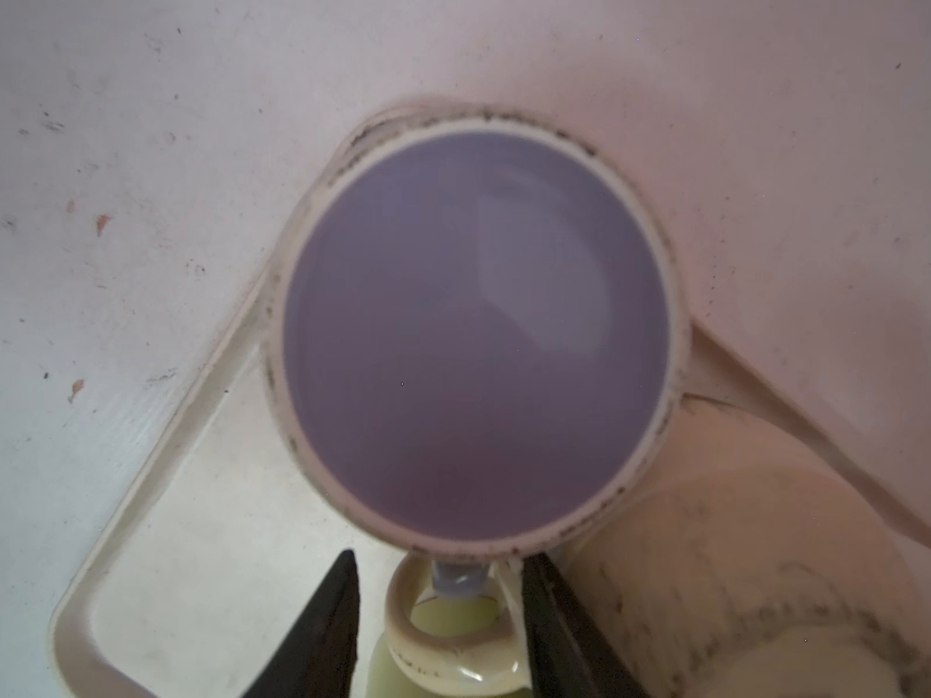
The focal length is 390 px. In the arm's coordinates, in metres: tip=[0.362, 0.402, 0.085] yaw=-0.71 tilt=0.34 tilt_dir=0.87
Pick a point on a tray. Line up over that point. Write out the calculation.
Tray: at (221, 541)
Going straight down, the gripper lands at: (430, 455)
Gap right in the image: about -0.088 m
Gap up in the image: about -0.035 m
Image right, in the arm's axes = (cos(yaw), sin(yaw)) = (cos(-0.71), sin(-0.71)) = (0.758, -0.652)
Image up, in the arm's axes = (-sin(yaw), cos(yaw)) = (0.652, 0.758)
Move = gap right * image right + gap up * image up = -0.088 * (0.758, -0.652) + (-0.035) * (0.652, 0.758) = (-0.090, 0.031) m
Target = tip + move = (0.362, 0.402) + (-0.090, 0.031) = (0.272, 0.433) m
Distance to move = sqrt((-0.090)^2 + 0.031^2) = 0.095 m
Lined up to begin with (within 0.02 m)? 0.095 >= 0.02, so no
